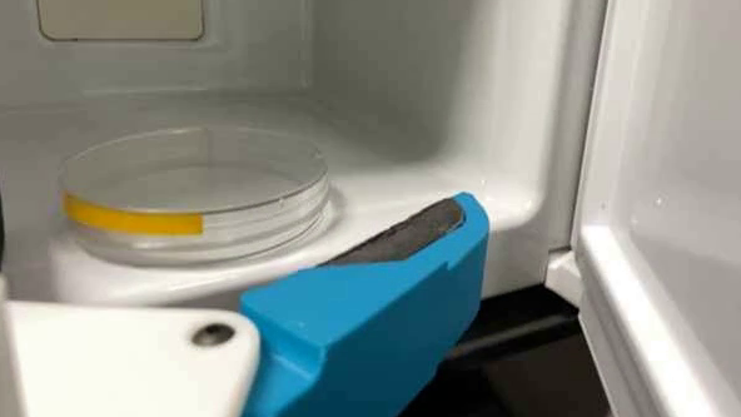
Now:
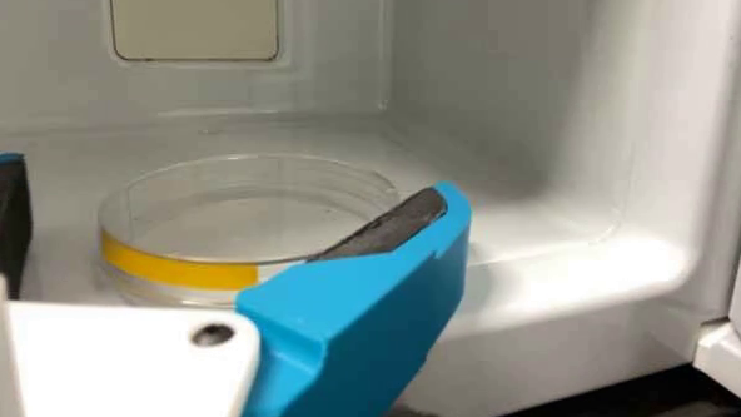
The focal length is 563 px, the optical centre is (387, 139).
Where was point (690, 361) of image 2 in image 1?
[542, 281]
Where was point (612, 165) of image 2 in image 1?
[485, 129]
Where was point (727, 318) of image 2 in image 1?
[569, 247]
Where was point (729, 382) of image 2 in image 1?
[570, 296]
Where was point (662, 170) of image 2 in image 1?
[519, 130]
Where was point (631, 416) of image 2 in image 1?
[494, 326]
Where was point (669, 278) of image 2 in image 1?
[524, 217]
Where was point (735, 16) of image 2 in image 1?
[564, 5]
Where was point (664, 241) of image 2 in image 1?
[520, 186]
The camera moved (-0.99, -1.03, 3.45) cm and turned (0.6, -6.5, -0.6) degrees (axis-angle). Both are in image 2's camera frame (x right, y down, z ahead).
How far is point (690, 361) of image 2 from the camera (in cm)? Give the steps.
Match in image 1: (542, 281)
Lens distortion: small
With the camera's turn undone = (542, 281) rotated by (-0.6, 6.5, 0.6) degrees = (612, 295)
Parallax in x = 612 − 690 = -78 px
Pixels from centre = 612 − 387 = 225 px
Depth = (focal length × move right − pixels from centre × move ahead) / parallax = (563 × (-0.99) − 225 × 3.45) / (-78) = (-557.37 − 776.25) / (-78) = -1333.62 / (-78) = 17.1 cm
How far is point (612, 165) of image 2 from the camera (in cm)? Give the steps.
Match in image 1: (485, 129)
Lens distortion: small
With the camera's turn undone = (485, 129) rotated by (-0.6, 6.5, 0.6) degrees = (552, 136)
Parallax in x = 552 − 612 = -60 px
Pixels from centre = 552 − 387 = 165 px
Depth = (focal length × move right − pixels from centre × move ahead) / parallax = (563 × (-0.99) − 165 × 3.45) / (-60) = (-557.37 − 569.25) / (-60) = -1126.62 / (-60) = 18.8 cm
